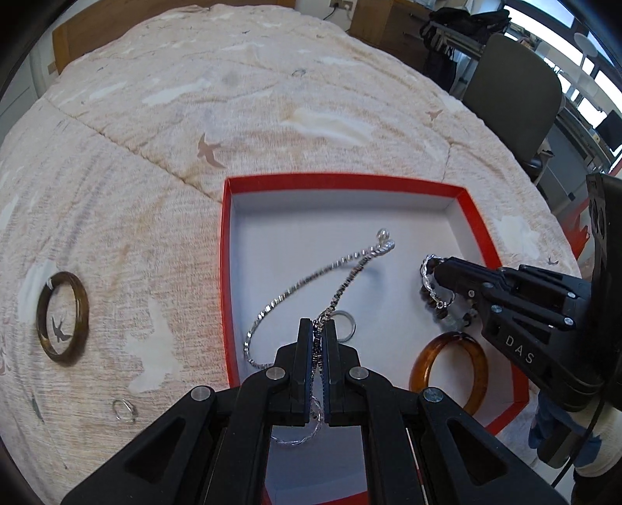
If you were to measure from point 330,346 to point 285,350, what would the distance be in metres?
0.019

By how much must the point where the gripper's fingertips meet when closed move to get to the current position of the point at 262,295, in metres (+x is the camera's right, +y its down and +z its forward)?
(-0.034, -0.015, 0.019)

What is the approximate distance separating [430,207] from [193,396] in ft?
0.732

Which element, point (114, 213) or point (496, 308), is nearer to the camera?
point (496, 308)

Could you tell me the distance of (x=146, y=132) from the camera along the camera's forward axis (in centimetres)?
19.9

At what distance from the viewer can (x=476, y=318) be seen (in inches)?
6.54

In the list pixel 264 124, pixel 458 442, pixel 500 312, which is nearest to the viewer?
pixel 458 442

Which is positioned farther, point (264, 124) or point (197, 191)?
point (264, 124)

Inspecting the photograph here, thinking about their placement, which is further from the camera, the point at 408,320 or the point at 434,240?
the point at 434,240

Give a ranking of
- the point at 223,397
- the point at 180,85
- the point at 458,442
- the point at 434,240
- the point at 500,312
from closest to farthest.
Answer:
1. the point at 458,442
2. the point at 223,397
3. the point at 500,312
4. the point at 434,240
5. the point at 180,85

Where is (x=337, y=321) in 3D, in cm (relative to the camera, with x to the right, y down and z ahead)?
(1.4, 3.6, 15.2)

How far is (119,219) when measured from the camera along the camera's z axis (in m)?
0.147

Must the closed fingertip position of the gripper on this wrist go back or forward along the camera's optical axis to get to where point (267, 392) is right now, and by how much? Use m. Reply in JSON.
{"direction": "back", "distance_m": 0.062}

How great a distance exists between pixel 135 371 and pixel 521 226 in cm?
41.7

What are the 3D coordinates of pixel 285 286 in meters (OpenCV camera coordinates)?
(-0.020, 0.014, 0.155)

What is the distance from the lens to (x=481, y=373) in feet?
0.477

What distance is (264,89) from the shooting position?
275 millimetres

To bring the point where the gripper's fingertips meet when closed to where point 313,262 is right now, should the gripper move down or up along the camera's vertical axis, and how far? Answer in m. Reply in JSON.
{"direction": "up", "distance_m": 0.037}

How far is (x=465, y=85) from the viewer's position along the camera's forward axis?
3.431 feet

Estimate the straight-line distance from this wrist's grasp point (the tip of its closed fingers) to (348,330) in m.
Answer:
0.030

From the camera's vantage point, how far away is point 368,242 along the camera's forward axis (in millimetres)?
180

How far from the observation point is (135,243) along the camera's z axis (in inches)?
5.57

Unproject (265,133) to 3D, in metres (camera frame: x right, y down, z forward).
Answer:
(-0.050, -0.130, 0.208)

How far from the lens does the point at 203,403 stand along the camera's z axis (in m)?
0.061

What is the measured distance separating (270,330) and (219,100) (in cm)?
29.9

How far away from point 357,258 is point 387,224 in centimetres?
4.4

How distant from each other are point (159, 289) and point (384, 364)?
15.6 centimetres
